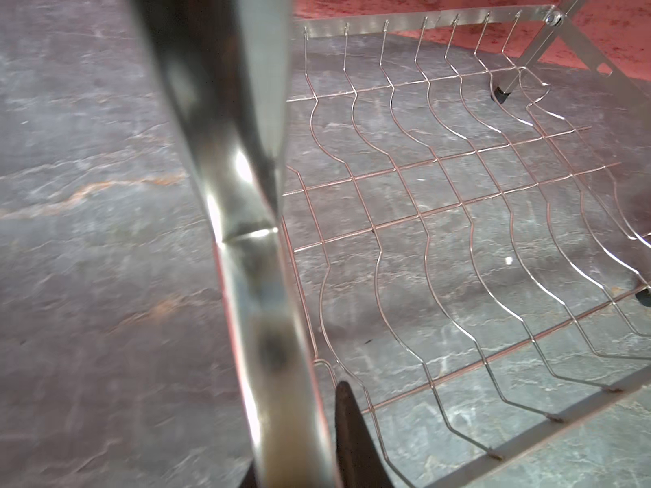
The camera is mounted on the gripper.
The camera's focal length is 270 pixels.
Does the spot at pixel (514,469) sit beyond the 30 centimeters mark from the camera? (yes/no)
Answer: no
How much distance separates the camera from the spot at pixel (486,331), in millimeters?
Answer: About 211 millimeters from the camera.
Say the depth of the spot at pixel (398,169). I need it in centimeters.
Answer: Its depth is about 26.0 centimeters.
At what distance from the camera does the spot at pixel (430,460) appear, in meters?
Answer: About 0.171 meters from the camera.
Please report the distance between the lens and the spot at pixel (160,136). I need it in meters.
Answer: The camera is 0.237 meters from the spot at pixel (160,136).
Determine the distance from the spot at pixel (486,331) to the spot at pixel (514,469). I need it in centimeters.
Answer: roughly 7.9 centimeters
